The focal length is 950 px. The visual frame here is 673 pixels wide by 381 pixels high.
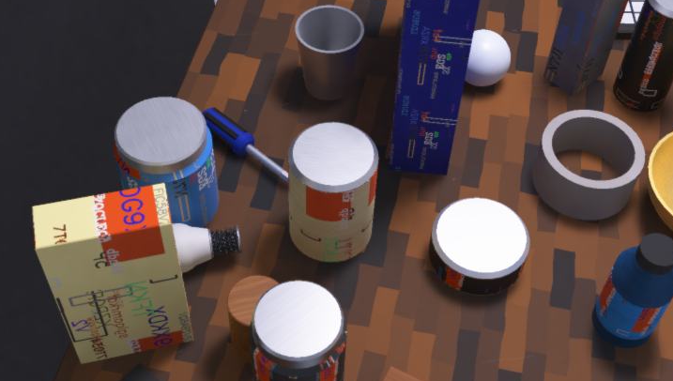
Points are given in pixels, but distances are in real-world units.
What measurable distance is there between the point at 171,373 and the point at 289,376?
160 mm

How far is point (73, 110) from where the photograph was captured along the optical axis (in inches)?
46.22

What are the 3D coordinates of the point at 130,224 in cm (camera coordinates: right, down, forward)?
(-14.1, 2.3, 65.3)

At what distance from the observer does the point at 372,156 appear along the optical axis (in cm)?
77.1

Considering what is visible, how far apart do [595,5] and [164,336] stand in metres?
0.488

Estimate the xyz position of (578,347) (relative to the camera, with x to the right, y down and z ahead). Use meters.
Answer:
(0.203, 0.131, 0.794)

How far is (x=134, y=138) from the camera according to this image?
78.0cm

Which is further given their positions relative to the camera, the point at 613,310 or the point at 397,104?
the point at 397,104

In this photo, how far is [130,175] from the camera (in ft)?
2.566

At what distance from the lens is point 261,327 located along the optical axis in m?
0.648

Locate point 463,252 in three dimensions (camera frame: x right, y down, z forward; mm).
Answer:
(108, 53, 806)

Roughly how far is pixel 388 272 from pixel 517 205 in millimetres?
145

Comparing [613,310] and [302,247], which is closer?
[613,310]

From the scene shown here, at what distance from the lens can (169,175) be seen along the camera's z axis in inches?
30.65

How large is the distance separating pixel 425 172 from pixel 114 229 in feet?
1.135

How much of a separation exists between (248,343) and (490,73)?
0.374m

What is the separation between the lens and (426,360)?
78.3 centimetres

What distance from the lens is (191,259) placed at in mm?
804

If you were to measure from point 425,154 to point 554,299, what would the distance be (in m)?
0.176

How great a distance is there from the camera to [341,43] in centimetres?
95.4
